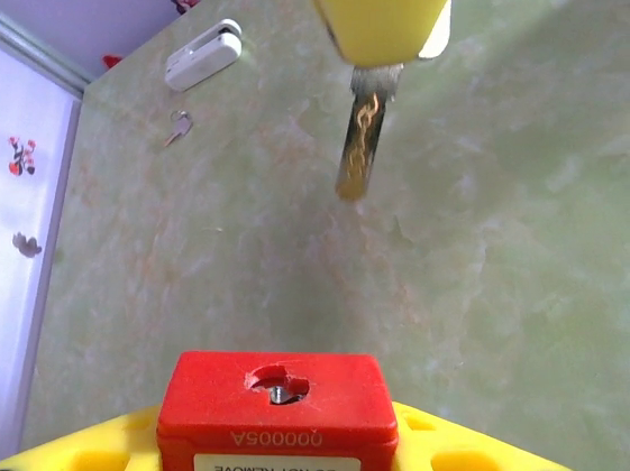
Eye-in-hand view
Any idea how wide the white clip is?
About 4.7 cm.
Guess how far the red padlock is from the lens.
About 6.8 cm.
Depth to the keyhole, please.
About 8.0 cm.
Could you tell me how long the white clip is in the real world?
About 10.9 cm.
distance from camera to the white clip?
About 50.0 cm.
